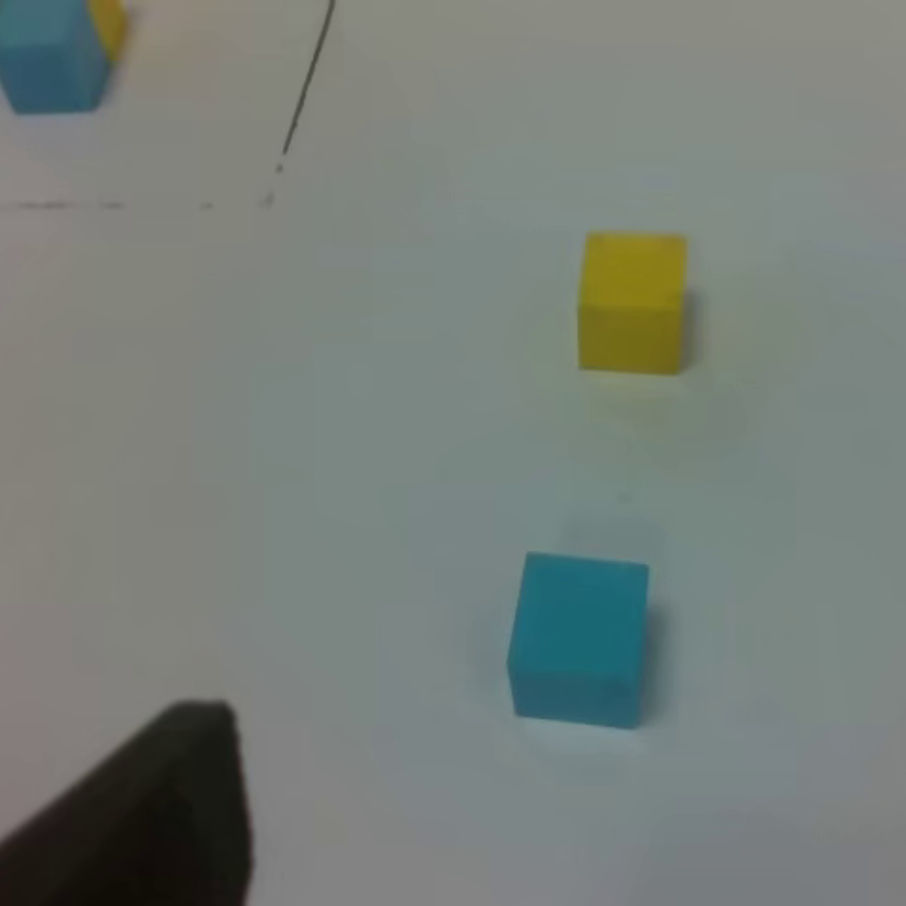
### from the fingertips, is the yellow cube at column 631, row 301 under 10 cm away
no

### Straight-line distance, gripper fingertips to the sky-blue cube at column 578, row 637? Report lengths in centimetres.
The fingertips are 22.3 cm from the sky-blue cube at column 578, row 637.

